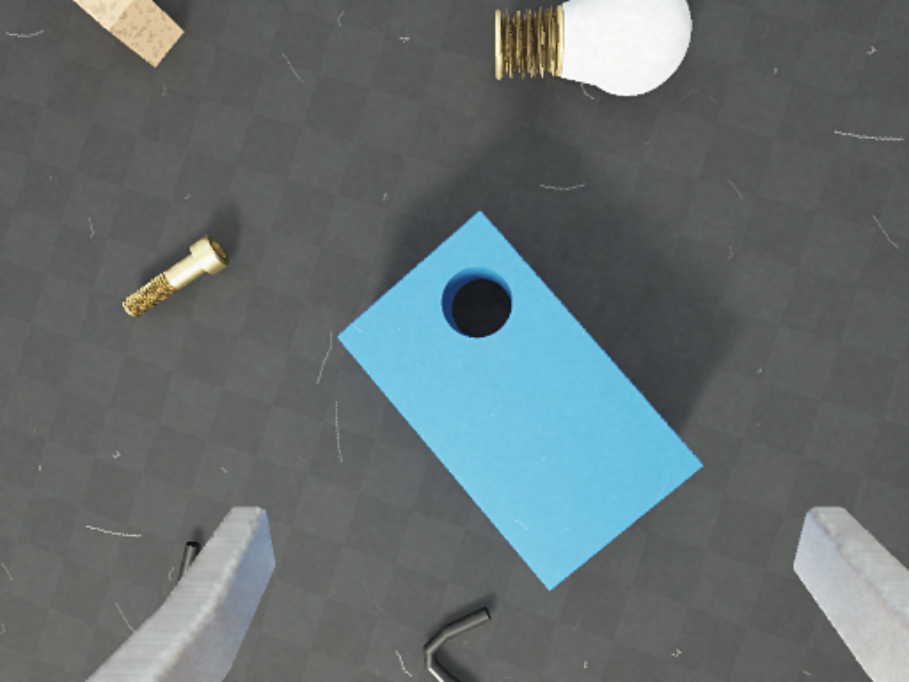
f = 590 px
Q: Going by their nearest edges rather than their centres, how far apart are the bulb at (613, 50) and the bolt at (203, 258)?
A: 5.5 in
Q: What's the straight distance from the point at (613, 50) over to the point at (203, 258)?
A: 7.3 in
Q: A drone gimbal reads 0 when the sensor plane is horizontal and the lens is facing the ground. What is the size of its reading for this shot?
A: 5°
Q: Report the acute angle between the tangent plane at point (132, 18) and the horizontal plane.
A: 89°
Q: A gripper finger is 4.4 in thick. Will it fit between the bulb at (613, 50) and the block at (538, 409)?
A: no
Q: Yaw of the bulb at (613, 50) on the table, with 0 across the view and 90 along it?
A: 1°
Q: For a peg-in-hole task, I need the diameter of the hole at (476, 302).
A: 1.0 in
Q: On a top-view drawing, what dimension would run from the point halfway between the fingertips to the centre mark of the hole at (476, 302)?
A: 2.2 in
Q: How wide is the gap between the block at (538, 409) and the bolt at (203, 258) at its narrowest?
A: 2.7 in
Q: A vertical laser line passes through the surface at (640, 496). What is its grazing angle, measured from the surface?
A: 90°
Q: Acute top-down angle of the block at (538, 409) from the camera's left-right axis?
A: 49°
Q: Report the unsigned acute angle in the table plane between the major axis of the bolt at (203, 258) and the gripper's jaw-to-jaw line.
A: 32°
